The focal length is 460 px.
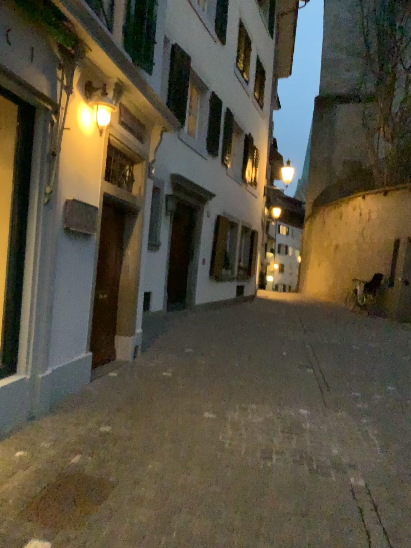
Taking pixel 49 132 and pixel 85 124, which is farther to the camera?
pixel 85 124

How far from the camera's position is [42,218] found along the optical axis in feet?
11.6

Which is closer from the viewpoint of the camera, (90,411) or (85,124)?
(90,411)

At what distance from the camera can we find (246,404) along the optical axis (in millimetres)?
4277

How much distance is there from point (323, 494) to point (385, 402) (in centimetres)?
217

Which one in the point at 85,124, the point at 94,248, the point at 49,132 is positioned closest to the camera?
the point at 49,132

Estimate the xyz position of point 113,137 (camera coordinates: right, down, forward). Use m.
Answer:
(-0.89, -1.28, 4.48)

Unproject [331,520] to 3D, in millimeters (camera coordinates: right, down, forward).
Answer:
(690, 1369, 2484)

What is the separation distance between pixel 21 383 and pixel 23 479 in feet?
3.10

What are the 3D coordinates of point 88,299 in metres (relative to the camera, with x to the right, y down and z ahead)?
(-1.14, 0.31, 4.47)

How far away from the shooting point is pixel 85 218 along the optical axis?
4.13 metres

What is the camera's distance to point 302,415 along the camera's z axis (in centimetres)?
413

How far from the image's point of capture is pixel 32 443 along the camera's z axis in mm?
3043

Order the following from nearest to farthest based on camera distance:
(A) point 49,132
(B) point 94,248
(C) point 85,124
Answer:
(A) point 49,132
(C) point 85,124
(B) point 94,248

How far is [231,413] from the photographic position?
400cm

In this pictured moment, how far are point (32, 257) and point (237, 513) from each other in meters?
2.29

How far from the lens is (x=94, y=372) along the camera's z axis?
15.6 ft

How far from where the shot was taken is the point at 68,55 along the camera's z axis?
3.50 metres

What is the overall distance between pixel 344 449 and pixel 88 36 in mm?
3690

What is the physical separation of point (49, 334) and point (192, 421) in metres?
1.36

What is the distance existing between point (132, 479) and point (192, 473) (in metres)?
0.38

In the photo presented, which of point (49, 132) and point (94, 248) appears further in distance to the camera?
point (94, 248)

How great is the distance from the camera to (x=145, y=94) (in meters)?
4.79
